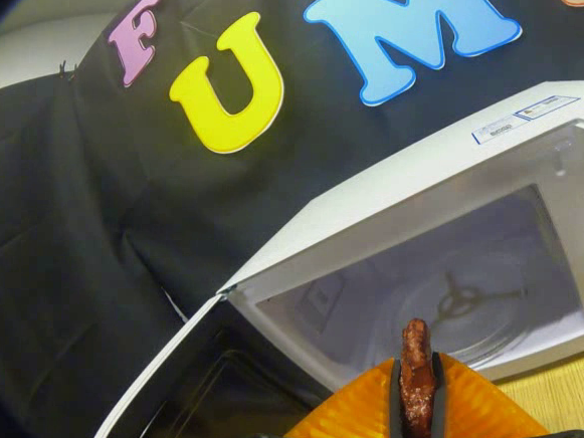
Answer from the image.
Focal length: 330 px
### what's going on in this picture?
a gripper with orange fingers is holding a reddish-brown, sausage-like item in front of a white microwave, with colorful letters on a black backdrop behind it.

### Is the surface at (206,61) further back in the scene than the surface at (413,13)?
Yes.

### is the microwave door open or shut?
it's open

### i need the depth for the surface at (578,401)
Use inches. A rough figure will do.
The surface at (578,401) sits about 6 in away.

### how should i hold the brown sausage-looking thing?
gently, without squeezing too hard

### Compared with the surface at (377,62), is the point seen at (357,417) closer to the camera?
Yes.

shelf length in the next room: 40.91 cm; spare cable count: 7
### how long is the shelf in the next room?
40.91 cm

